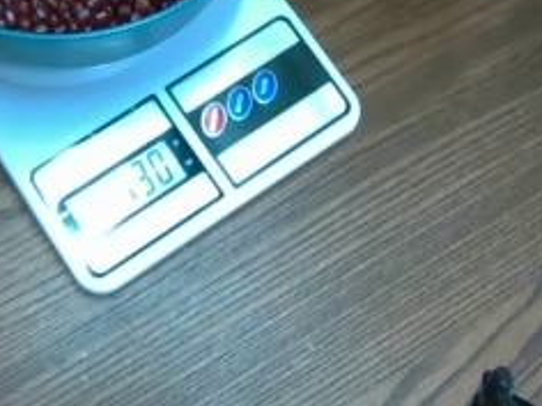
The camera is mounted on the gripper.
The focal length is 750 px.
Estimate, in the real 3D scene, the distance from the spot at pixel [161, 324] to the spot at pixel [302, 150]. (Unit: centimetres) Format: JSON
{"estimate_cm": 10}
Can you tell how far the spot at pixel [290, 60] is from the camera (centimetres)? Format: JSON
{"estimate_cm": 35}
Of the spot at pixel [8, 161] and the spot at pixel [432, 221], which has the smaller depth? Format: JSON
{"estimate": "spot at pixel [8, 161]"}
